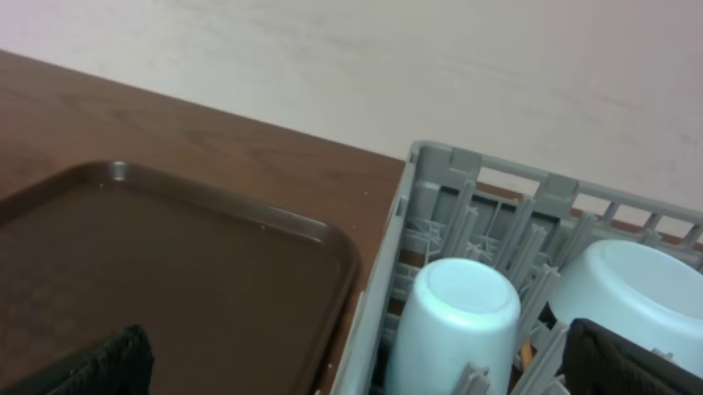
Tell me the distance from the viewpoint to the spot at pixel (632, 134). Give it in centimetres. 52.9 cm
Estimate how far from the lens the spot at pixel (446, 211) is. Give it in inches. 16.0 in
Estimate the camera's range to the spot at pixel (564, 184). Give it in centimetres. 40.1 cm
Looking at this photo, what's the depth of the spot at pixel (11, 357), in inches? 9.9 in
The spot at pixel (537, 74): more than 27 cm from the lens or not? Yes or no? Yes
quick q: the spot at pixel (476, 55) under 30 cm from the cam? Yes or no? No
